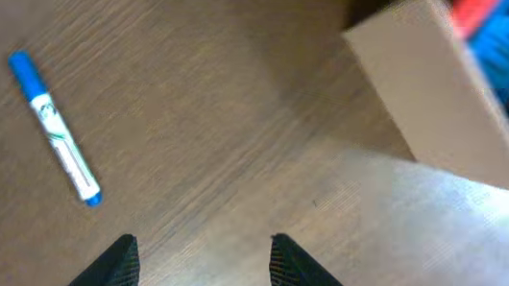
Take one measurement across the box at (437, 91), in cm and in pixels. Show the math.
Physical size: about 12.9 cm
Edge pixels: (389, 6), (491, 185)
Apparent size = sqrt((491 - 389)^2 + (185 - 6)^2) = 206 px
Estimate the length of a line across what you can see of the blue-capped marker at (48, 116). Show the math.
Physical size: about 14.4 cm
Edge pixels: (14, 52), (96, 205)
Apparent size = sqrt((96 - 14)^2 + (205 - 52)^2) = 174 px
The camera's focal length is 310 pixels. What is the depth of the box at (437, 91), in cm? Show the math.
Distance = focal length * physical size / apparent size = 310 * 12.9 / 206 = 19.4 cm
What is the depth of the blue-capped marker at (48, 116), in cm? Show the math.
Distance = focal length * physical size / apparent size = 310 * 14.4 / 174 = 25.7 cm
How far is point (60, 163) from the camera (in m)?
0.276
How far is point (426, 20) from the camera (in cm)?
17.0
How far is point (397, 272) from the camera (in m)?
0.288
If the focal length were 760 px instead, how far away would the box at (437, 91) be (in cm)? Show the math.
Distance = focal length * physical size / apparent size = 760 * 12.9 / 206 = 47.6 cm
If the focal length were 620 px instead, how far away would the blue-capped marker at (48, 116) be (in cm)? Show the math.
Distance = focal length * physical size / apparent size = 620 * 14.4 / 174 = 51.3 cm
